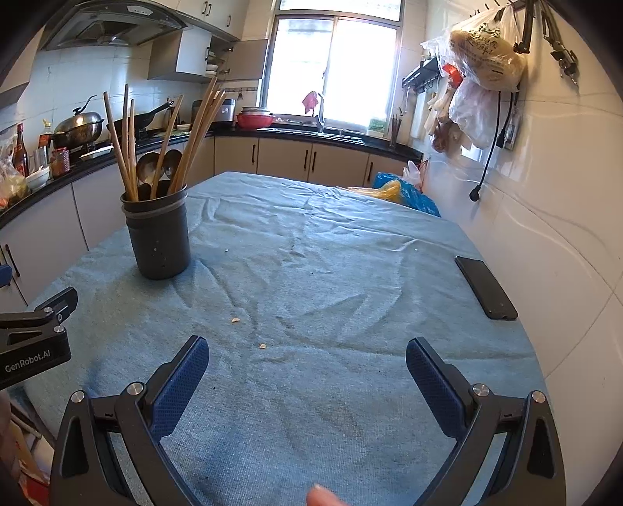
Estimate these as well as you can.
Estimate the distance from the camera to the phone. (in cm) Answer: 32.3
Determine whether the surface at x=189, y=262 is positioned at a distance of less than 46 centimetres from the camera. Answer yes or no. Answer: Yes.
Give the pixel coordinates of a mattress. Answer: Not visible.
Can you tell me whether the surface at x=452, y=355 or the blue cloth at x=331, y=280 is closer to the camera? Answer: surface at x=452, y=355
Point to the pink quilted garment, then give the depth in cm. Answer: Not found.
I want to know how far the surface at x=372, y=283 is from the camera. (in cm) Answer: 30.5
